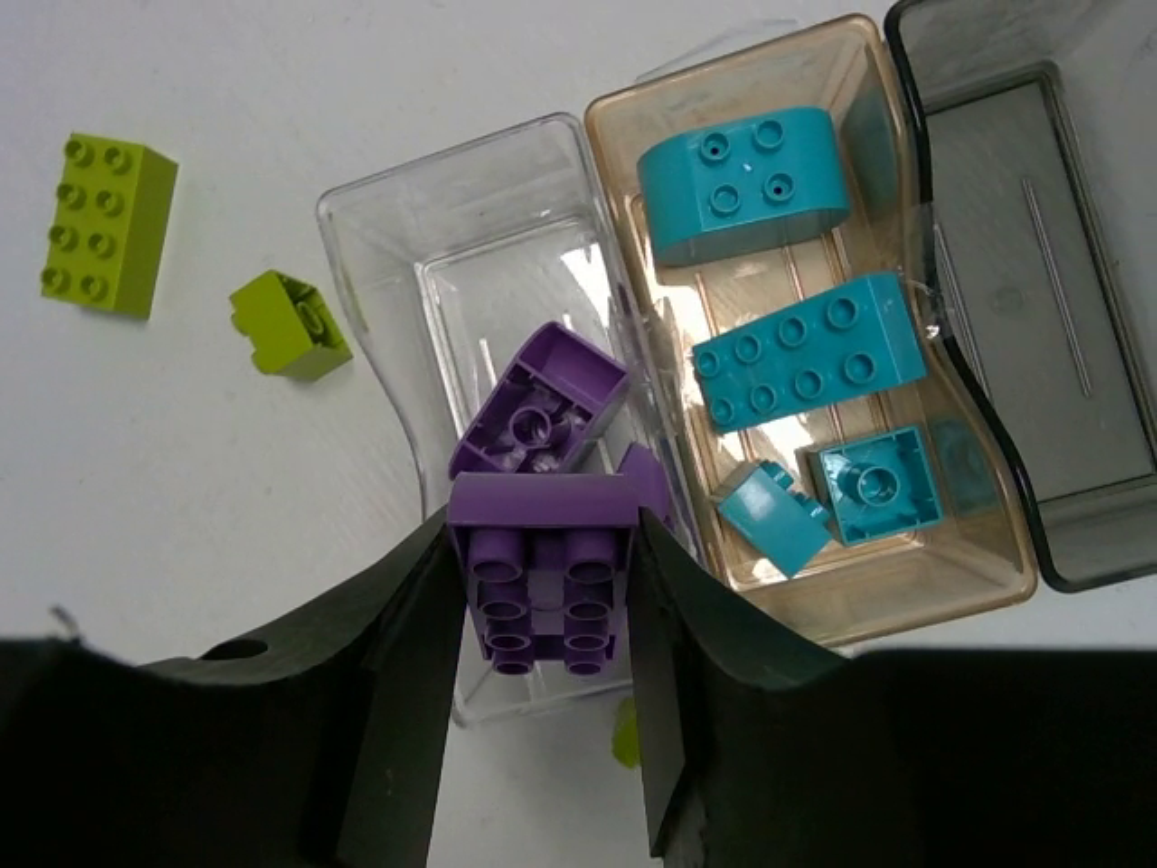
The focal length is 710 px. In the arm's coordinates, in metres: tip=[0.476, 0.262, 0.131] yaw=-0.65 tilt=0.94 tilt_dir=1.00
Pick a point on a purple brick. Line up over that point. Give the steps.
Purple brick: pixel (545, 532)
Going straight down, the gripper lands at: (549, 523)
Offset right in the image ≈ 0.002 m
Offset up in the image ≈ 0.000 m
Image right, in the arm's axes = (cos(yaw), sin(yaw)) = (cos(-0.65), sin(-0.65)) = (0.796, -0.605)
Image up, in the arm's axes = (-sin(yaw), cos(yaw)) = (0.605, 0.796)
Move = offset right · image right + offset up · image up = 0.002 · (0.796, -0.605) + 0.000 · (0.605, 0.796) = (0.002, -0.001) m
Goal = tip + move = (0.476, 0.262) + (0.002, -0.001) = (0.478, 0.261) m
Distance to move = √(0.002² + (-0.001)²) = 0.002 m
Lined up before moving (within 0.02 m)? 0.002 < 0.02, so yes
